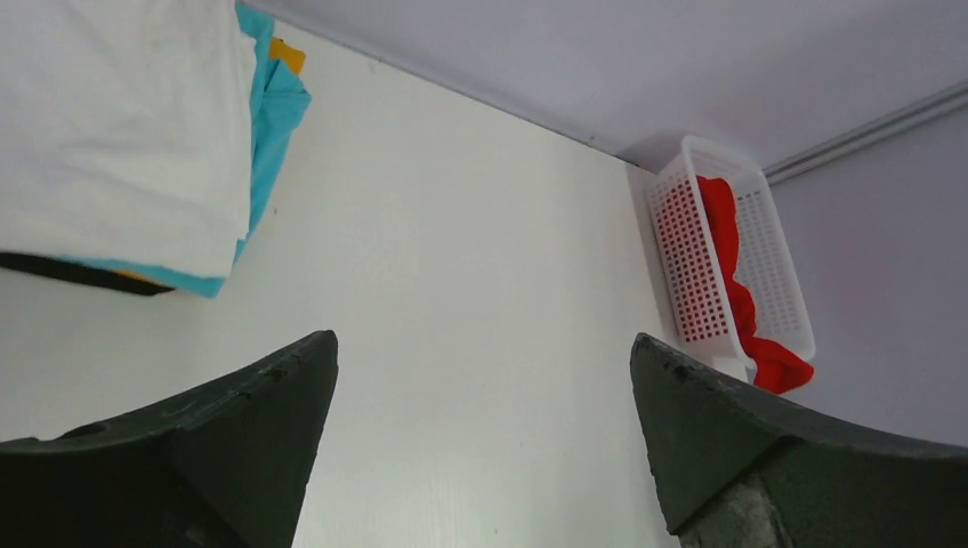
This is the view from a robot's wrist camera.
The forward distance from the fingertips along the gripper's pointing direction to the white shirt at pixel (120, 126) is 18 cm.
To reach the white shirt at pixel (120, 126), the hand has to go left.
